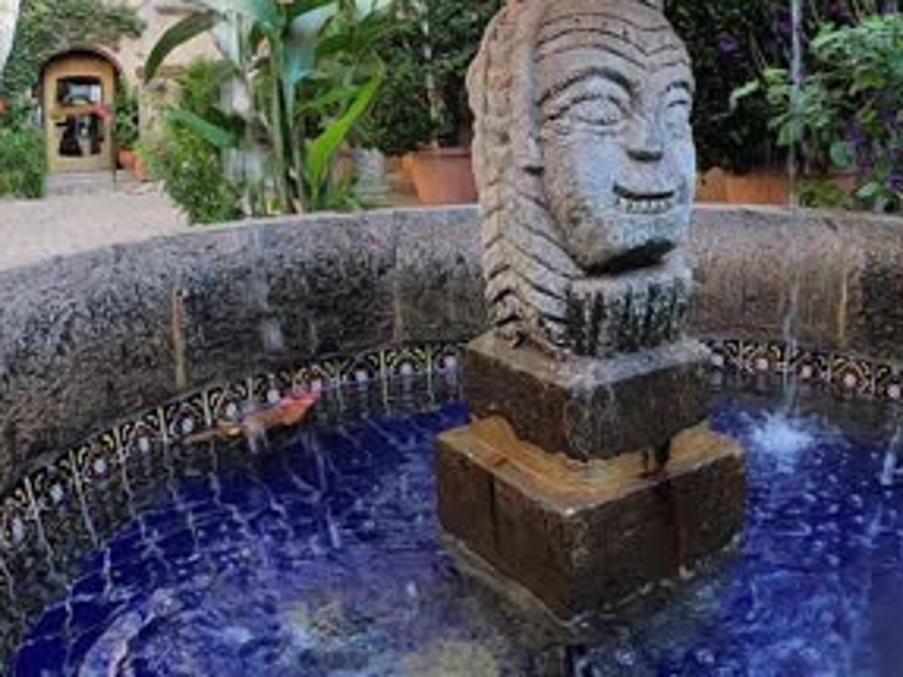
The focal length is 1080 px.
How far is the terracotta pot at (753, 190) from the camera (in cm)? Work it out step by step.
Endpoints: (724, 187), (790, 187)
Physical span ≈ 37.1 cm
Span in the image = 790 - 724 = 66 px
Depth = focal length · physical span / span in the image = 1080 · 37.1 / 66 = 607.1 cm
